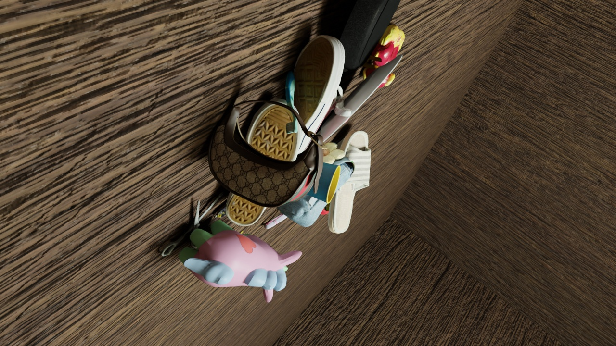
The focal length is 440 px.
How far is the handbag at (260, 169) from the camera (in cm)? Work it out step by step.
Opposite edges: (207, 157), (321, 157)
Physical size across the line of sight ≈ 15.8 cm
Size in pixels = 321 - 207 = 114 px
Distance = focal length × physical size / size in pixels = 440 × 15.8 / 114 = 61.0 cm
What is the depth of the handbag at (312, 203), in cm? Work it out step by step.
Opposite edges: (287, 217), (352, 163)
Physical size across the line of sight ≈ 18.6 cm
Size in pixels = √((352 - 287)² + (217 - 163)²) = 85 px
Distance = focal length × physical size / size in pixels = 440 × 18.6 / 85 = 96.3 cm
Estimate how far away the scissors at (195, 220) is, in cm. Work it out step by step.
Opposite edges: (218, 194), (169, 254)
Physical size across the line of sight ≈ 13.3 cm
Size in pixels = √((218 - 169)² + (254 - 194)²) = 77 px
Distance = focal length × physical size / size in pixels = 440 × 13.3 / 77 = 76.0 cm
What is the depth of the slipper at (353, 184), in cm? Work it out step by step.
Opposite edges: (360, 130), (342, 232)
Physical size across the line of sight ≈ 26.5 cm
Size in pixels = √((360 - 342)² + (232 - 130)²) = 104 px
Distance = focal length × physical size / size in pixels = 440 × 26.5 / 104 = 112.1 cm
